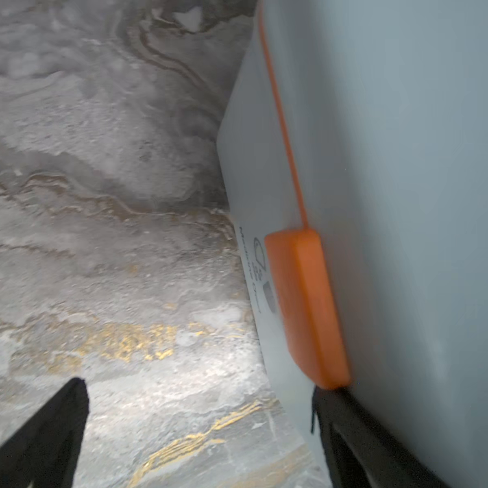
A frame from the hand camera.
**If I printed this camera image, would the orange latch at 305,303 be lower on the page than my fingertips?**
No.

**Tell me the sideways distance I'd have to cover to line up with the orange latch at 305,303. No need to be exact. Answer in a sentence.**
Taken left-right from the claw, the orange latch at 305,303 is located 0.03 metres to the right.

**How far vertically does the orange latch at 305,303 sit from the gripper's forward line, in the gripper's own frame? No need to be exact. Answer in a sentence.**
According to the wrist camera, the orange latch at 305,303 sits relative to the claw's center line at 0.04 metres up.

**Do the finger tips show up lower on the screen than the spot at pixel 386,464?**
No.

